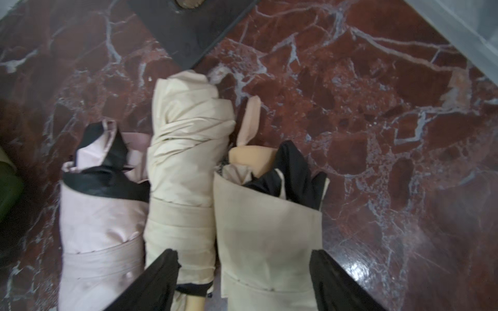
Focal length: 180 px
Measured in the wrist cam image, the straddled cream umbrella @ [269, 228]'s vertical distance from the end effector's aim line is 0.006 m up.
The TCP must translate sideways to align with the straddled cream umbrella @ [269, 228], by 0.015 m right.
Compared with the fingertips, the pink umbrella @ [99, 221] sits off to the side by 0.110 m left.
